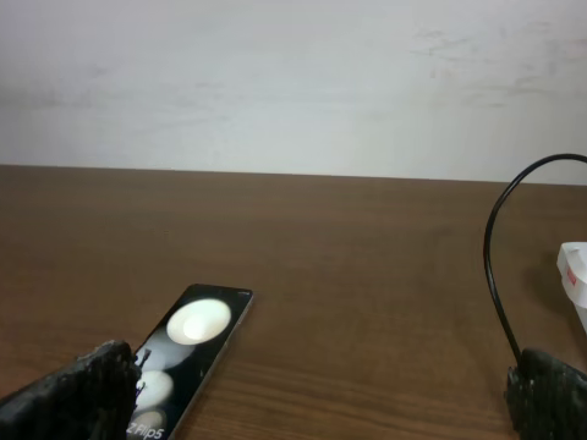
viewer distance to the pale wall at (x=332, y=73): 57 centimetres
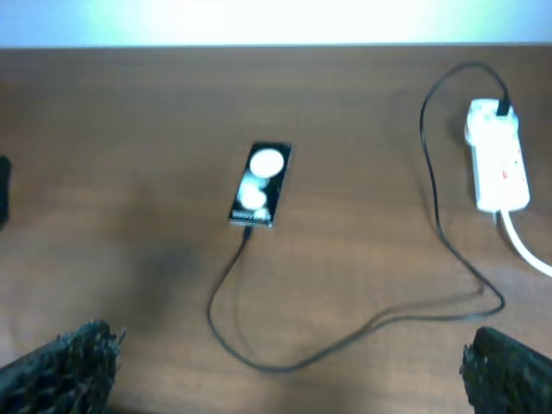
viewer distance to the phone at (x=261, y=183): 60 centimetres
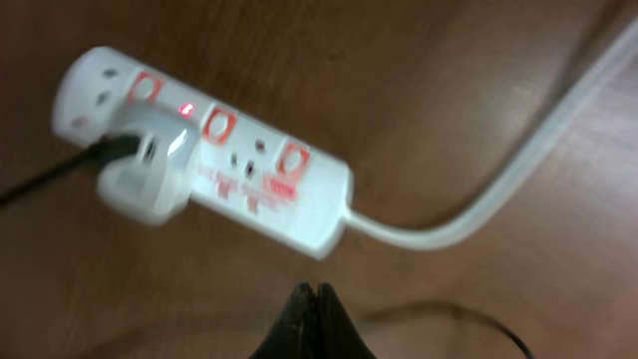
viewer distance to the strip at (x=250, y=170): 21 centimetres
